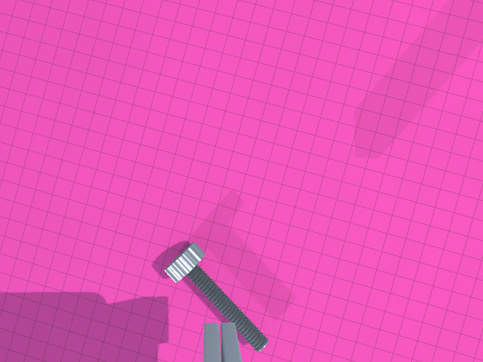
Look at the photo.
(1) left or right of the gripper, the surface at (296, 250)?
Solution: right
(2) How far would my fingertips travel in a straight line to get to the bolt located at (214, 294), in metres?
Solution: 0.041
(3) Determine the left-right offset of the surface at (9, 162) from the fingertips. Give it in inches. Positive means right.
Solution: -4.1
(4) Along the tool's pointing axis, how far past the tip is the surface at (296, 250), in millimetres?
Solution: 51
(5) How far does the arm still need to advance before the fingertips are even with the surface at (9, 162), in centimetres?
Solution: 5.9
